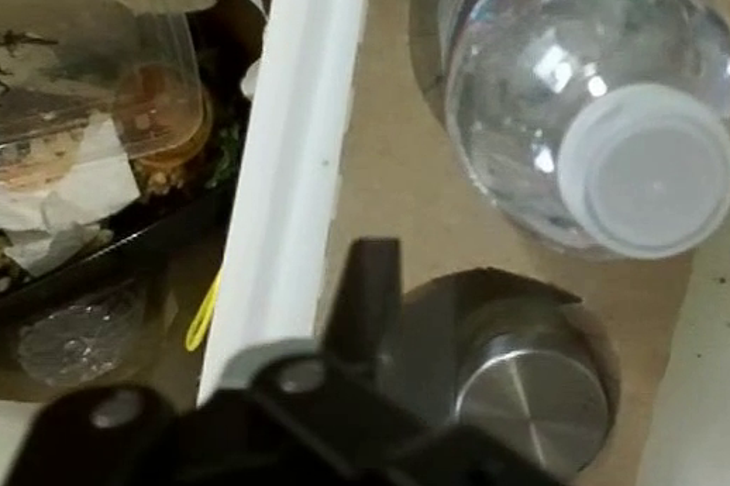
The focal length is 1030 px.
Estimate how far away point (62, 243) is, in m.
0.559
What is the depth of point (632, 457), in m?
0.333
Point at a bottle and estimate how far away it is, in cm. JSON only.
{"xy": [601, 104], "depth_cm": 17.3}
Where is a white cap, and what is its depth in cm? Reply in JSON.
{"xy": [650, 168], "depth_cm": 16.6}
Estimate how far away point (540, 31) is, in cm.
19.4
